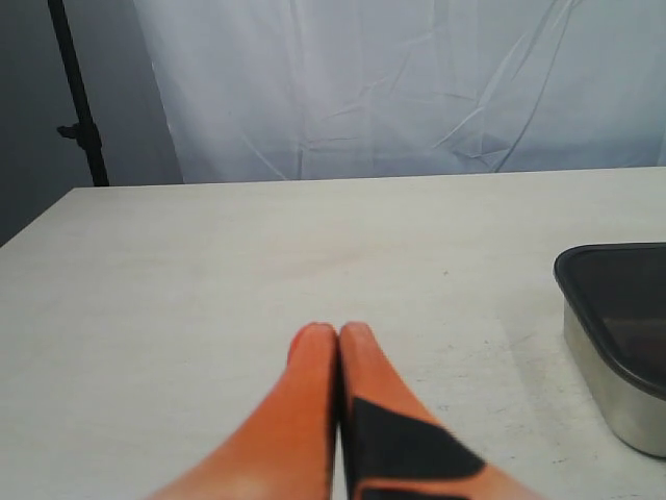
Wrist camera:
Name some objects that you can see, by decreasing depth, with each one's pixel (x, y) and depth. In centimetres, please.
1. black metal pole: [85, 133]; 85.6 cm
2. translucent plastic sheet: [252, 90]; 72.3 cm
3. black and silver container: [615, 295]; 34.2 cm

